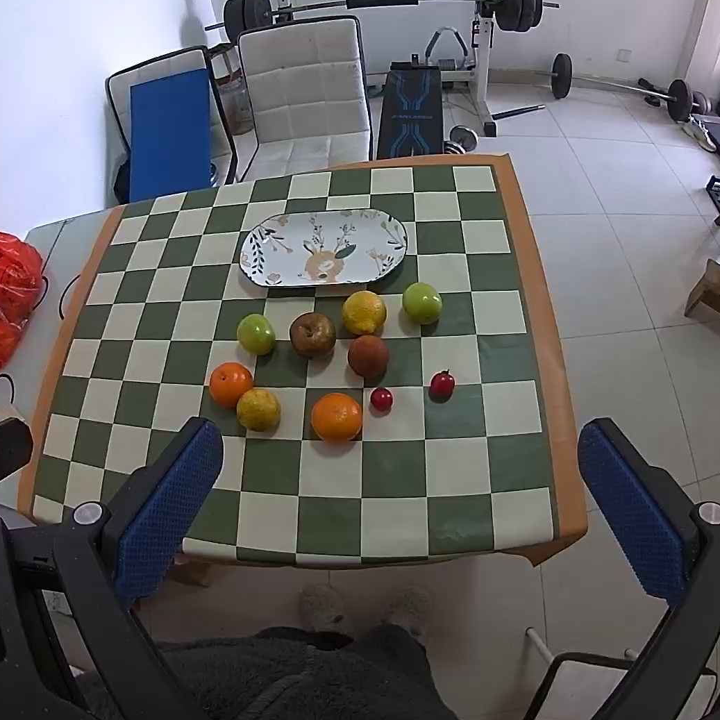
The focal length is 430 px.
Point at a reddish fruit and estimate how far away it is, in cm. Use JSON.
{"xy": [443, 382], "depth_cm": 54.8}
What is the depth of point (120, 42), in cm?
113.4
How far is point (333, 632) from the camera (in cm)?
81.7
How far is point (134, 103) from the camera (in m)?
1.120
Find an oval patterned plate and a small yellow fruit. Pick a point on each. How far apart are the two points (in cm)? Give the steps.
Oval patterned plate: pixel (339, 244), depth ≈ 70.7 cm
Small yellow fruit: pixel (362, 313), depth ≈ 57.5 cm
Difference in the image plane ≈ 12.1 cm
Depth difference = 70.7 − 57.5 = 13.2 cm
Total distance = √(difference in the image plane² + depth difference²) = √(12.1² + 13.2²) = 17.9 cm
